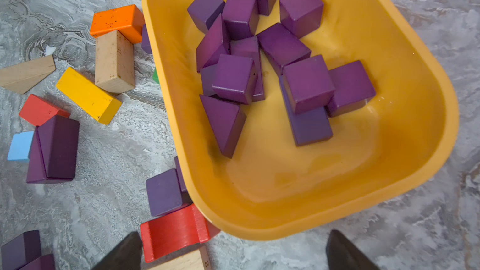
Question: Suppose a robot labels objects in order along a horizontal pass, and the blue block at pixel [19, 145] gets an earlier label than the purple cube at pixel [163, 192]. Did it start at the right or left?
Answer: left

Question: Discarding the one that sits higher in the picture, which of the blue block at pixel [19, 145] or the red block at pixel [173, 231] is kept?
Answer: the red block

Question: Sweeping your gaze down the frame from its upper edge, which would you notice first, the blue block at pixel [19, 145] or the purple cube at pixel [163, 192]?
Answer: the blue block

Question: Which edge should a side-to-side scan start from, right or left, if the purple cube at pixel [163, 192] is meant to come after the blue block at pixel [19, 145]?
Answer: left

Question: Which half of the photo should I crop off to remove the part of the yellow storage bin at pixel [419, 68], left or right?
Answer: right

